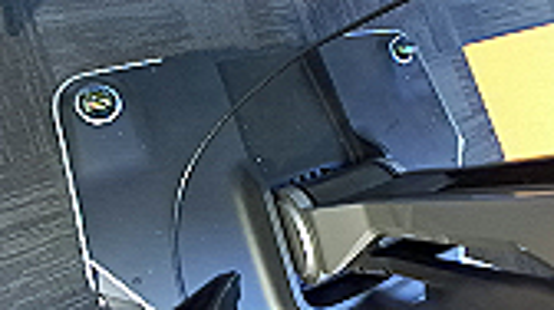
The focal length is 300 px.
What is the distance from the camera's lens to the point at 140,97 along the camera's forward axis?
16.10 inches

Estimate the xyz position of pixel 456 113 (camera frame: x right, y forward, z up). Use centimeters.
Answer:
(62.5, 100.2, 16.9)

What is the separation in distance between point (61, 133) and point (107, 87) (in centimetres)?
8.1

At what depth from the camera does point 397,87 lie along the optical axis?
0.558m

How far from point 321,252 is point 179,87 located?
30.2 cm

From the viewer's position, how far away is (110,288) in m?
0.348

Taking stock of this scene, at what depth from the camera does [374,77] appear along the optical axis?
0.547m

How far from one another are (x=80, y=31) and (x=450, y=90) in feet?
3.553

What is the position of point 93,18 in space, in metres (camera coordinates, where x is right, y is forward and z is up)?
(-0.395, 0.647, 0.320)

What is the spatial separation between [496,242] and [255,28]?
2.473 feet

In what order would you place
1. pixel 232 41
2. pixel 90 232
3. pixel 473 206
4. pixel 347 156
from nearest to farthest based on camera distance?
pixel 473 206, pixel 90 232, pixel 347 156, pixel 232 41

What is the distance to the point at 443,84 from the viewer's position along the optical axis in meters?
0.999

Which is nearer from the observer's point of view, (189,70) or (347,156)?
(189,70)

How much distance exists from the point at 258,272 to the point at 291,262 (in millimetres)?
47

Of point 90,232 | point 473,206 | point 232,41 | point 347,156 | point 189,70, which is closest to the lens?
point 473,206

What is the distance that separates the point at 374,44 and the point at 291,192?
37.4cm

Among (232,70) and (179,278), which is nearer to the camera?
(179,278)

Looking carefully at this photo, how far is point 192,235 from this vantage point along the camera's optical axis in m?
0.383

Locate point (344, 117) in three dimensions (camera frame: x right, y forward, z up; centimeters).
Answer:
(12.3, 51.1, 8.0)

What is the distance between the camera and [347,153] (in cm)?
51.6

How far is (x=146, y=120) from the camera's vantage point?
0.404 metres

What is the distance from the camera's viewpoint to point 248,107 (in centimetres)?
49.5

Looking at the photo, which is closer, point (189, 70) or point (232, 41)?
point (189, 70)
